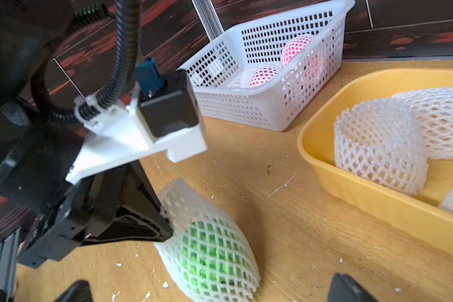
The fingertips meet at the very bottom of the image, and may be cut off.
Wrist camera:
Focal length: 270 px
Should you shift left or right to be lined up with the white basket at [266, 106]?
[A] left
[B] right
B
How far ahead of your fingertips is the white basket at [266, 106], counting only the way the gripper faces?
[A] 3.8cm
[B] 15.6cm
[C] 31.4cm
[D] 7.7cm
C
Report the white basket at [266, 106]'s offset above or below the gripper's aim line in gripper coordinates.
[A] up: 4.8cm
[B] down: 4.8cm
B
